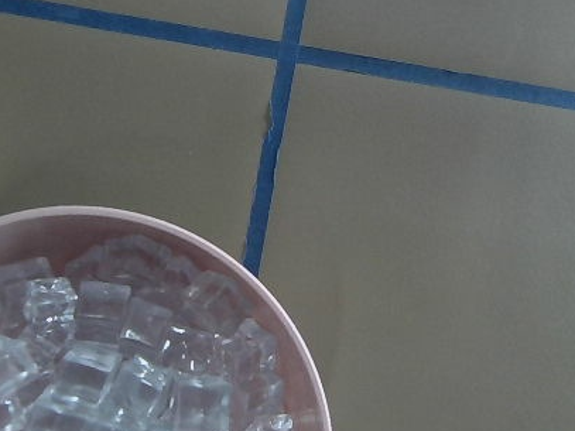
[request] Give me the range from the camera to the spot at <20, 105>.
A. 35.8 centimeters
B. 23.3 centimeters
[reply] A. 35.8 centimeters
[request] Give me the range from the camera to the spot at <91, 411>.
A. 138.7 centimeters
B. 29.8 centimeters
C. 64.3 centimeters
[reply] B. 29.8 centimeters
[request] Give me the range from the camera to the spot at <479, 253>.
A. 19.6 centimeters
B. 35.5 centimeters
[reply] B. 35.5 centimeters
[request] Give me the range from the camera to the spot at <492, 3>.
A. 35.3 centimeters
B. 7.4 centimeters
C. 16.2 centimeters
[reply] A. 35.3 centimeters
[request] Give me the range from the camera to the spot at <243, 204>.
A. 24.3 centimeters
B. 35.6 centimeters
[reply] B. 35.6 centimeters
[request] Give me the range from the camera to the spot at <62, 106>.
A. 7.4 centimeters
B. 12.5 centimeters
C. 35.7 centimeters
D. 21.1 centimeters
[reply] C. 35.7 centimeters
